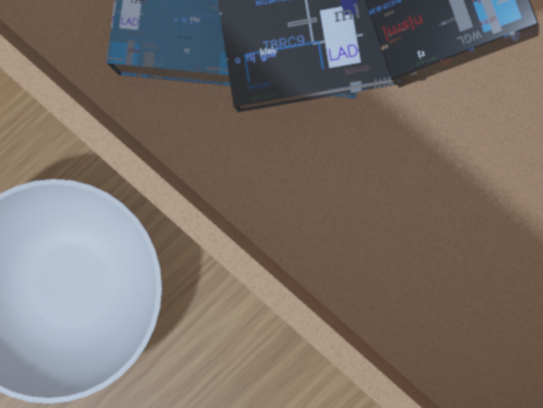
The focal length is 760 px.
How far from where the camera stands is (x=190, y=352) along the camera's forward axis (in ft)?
1.670

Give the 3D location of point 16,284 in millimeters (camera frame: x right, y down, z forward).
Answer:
(-169, 54, 512)

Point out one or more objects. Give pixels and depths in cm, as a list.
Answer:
- bowl (50, 291): 51.1 cm

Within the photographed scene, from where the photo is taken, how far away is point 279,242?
20.02 inches

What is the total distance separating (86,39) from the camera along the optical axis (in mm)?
522

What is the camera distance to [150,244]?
471 mm

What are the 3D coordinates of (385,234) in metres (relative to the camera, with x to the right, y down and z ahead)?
(0.076, 0.020, 0.506)

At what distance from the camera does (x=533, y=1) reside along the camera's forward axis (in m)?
0.512

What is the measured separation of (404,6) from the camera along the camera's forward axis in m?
0.419

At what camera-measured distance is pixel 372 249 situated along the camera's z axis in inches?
19.91

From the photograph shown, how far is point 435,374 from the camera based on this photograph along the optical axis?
0.499 metres
